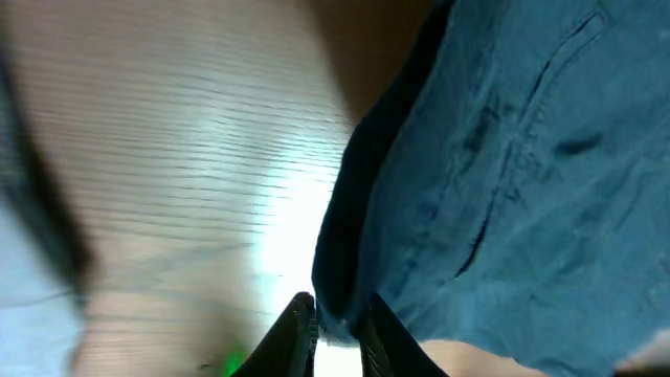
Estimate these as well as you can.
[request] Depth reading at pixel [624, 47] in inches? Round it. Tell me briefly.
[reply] Maybe 8 inches.
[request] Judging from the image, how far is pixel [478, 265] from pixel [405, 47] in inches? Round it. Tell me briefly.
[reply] 7 inches
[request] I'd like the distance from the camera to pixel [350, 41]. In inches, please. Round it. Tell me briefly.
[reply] Close to 7 inches.
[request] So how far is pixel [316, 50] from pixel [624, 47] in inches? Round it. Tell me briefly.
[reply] Estimated: 7 inches.
